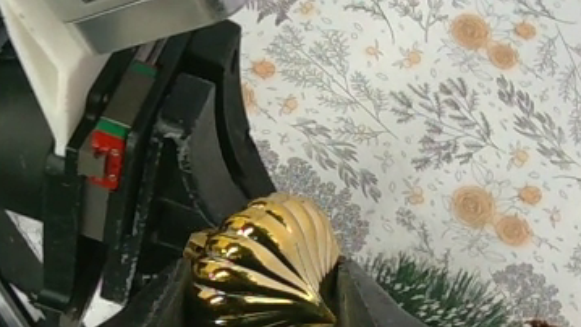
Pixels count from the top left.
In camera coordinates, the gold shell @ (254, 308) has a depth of 13 centimeters.
